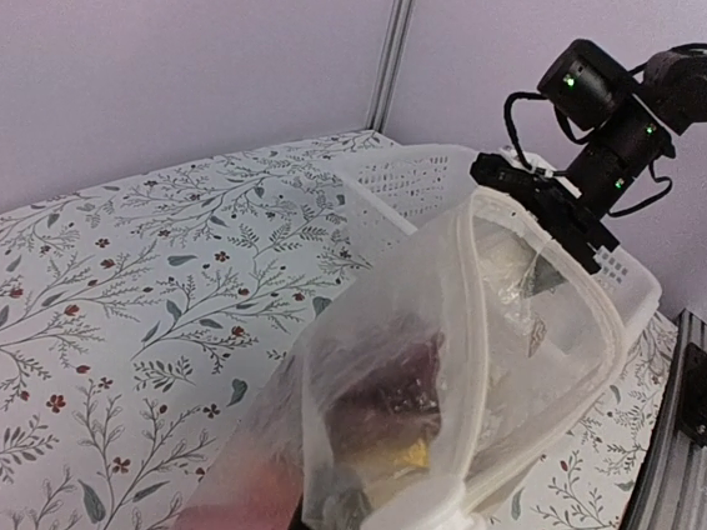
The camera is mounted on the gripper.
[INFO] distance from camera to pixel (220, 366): 33.9 centimetres
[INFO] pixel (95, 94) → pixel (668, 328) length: 89.1 centimetres
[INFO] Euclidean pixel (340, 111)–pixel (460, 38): 28.2 centimetres
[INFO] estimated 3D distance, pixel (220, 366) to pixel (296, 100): 53.9 centimetres
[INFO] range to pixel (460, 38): 72.0 centimetres
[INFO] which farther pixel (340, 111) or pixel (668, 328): Pixel (340, 111)
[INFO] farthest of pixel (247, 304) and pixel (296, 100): Pixel (296, 100)
